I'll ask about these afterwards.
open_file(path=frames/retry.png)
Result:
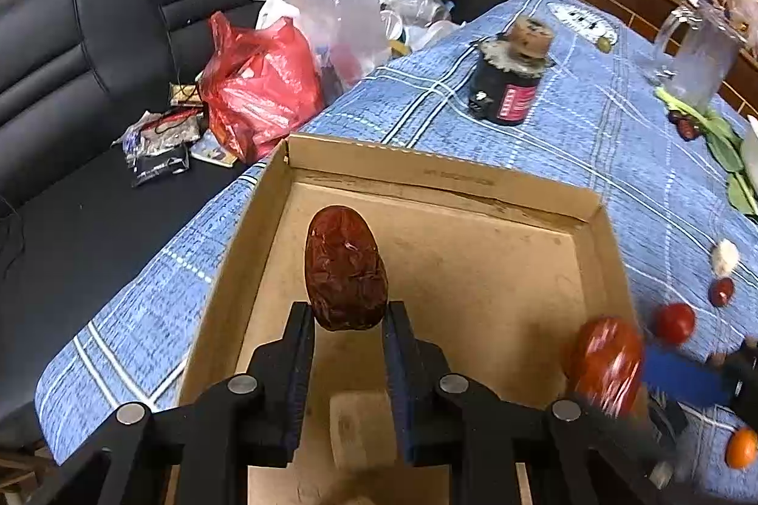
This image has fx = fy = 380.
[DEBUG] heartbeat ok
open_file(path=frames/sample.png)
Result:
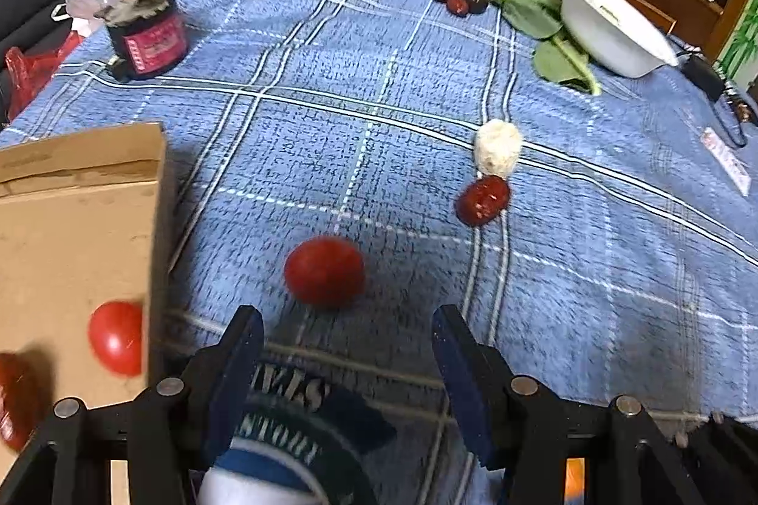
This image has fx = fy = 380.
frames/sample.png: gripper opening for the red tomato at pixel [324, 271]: 3.3 cm
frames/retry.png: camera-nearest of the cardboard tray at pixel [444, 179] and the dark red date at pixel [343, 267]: the dark red date
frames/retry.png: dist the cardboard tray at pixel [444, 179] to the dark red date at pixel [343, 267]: 12.0 cm
